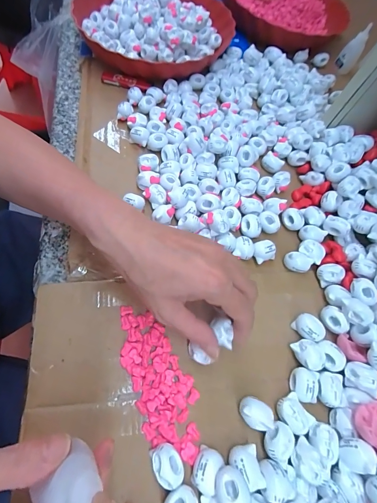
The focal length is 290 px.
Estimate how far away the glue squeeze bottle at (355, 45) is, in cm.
49.4
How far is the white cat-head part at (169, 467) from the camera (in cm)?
21.0
